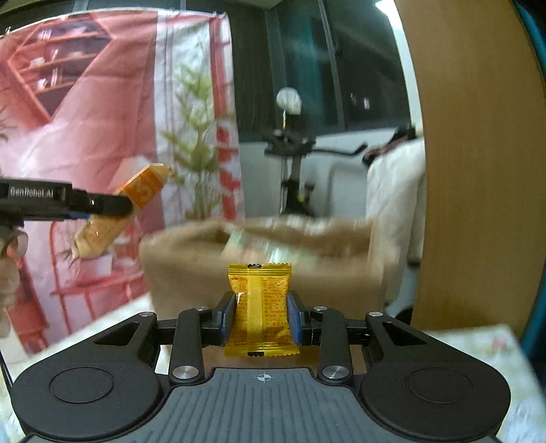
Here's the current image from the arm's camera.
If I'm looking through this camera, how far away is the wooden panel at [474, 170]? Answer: 36.3 centimetres
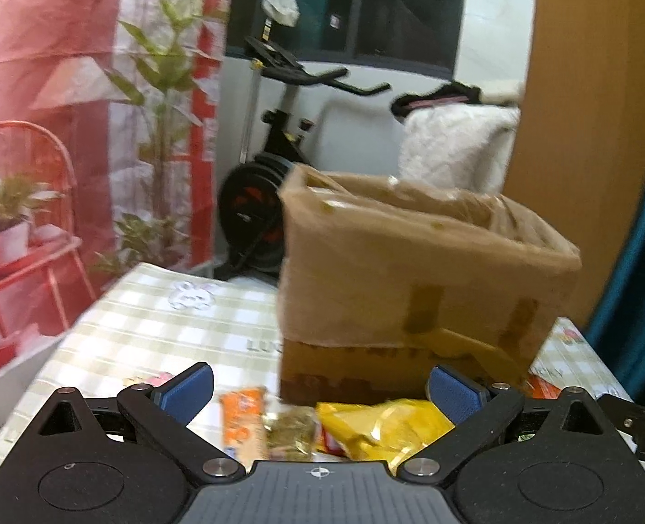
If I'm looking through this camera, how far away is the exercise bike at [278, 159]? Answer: 126.2 centimetres
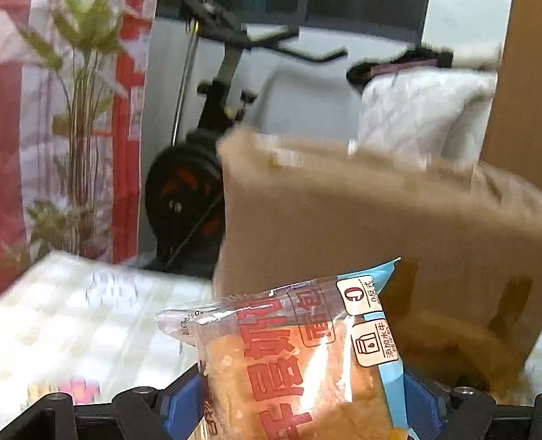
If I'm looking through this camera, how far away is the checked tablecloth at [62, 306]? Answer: 44.1 centimetres
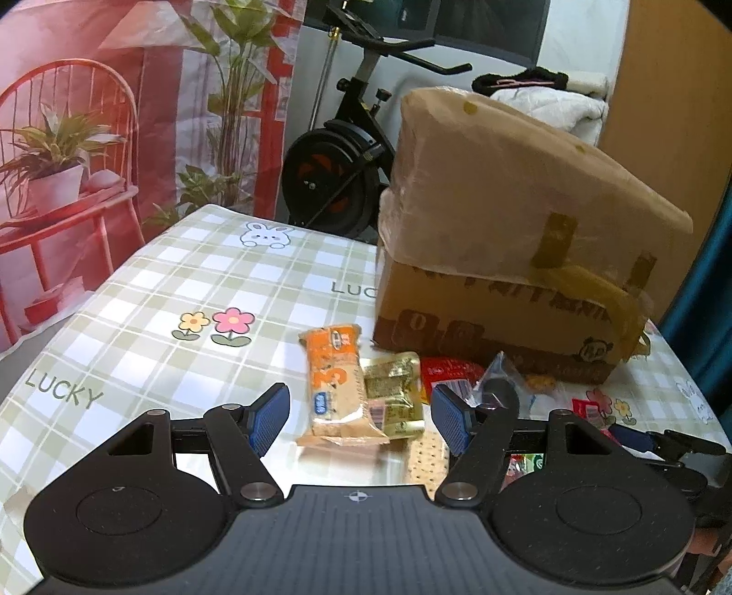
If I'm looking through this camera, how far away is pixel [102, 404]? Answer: 20.9 centimetres
